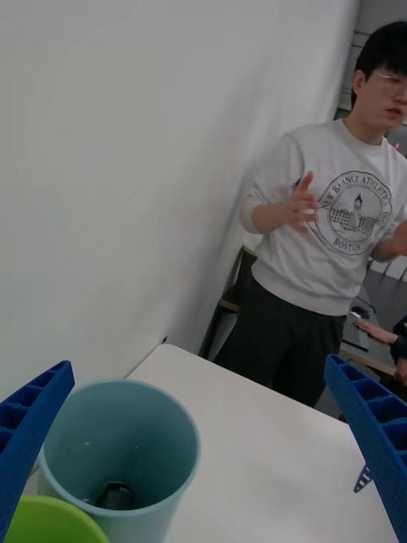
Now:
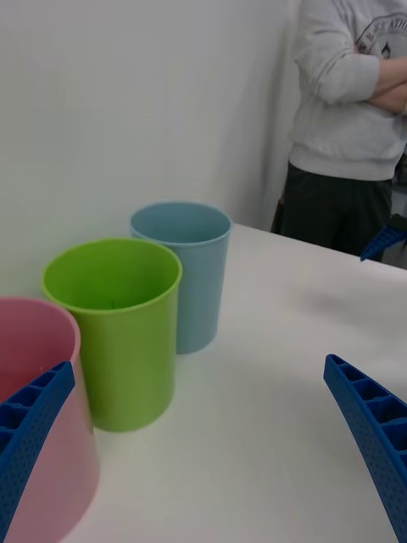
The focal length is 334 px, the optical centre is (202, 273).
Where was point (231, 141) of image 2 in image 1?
[185, 258]
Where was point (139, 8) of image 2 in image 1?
[107, 126]
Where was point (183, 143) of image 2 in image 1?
[134, 271]
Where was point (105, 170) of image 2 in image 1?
[17, 330]
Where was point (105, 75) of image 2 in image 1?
[42, 205]
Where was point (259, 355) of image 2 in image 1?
out of view
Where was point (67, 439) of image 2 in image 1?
out of view
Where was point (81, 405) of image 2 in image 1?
out of view
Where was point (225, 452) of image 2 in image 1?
out of view
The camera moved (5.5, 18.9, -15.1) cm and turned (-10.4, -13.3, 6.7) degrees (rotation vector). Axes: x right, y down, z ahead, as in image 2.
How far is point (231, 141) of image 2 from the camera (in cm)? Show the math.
In image 1: (185, 258)
Lens distortion: small
With the camera's turn undone = (185, 258) rotated by (10.4, 13.3, -6.7) degrees = (258, 193)
Disparity in y = 193 - 141 = 52 px
Pixels from centre = 193 - 273 = -80 px
Depth = (focal length * move down - pixels from centre * move ahead) / disparity = (334 * 18.9 - (-80) * (-15.1)) / 52 = (6312.6 - 1208) / 52 = 5104.6 / 52 = 98.2 cm
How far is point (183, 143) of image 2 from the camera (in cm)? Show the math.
In image 1: (134, 271)
Lens distortion: small
With the camera's turn undone = (134, 271) rotated by (10.4, 13.3, -6.7) degrees = (209, 214)
Disparity in y = 214 - 143 = 71 px
Pixels from centre = 214 - 273 = -59 px
Depth = (focal length * move down - pixels from centre * move ahead) / disparity = (334 * 18.9 - (-59) * (-15.1)) / 71 = (6312.6 - 890.9) / 71 = 5421.7 / 71 = 76.4 cm
